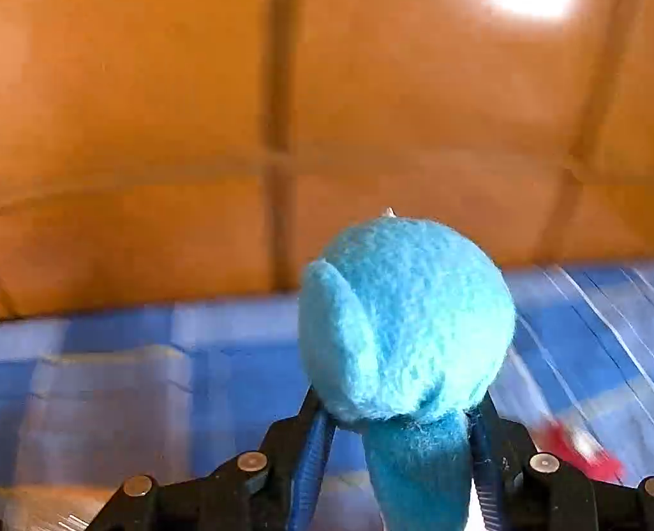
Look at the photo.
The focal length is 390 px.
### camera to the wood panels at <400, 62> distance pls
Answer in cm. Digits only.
33.1

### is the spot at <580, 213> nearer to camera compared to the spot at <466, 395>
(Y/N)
N

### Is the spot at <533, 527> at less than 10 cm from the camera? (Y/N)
Y

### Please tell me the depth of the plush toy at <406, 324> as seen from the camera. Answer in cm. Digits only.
8.5

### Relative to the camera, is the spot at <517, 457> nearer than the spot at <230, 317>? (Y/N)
Y

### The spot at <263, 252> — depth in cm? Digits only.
43.9

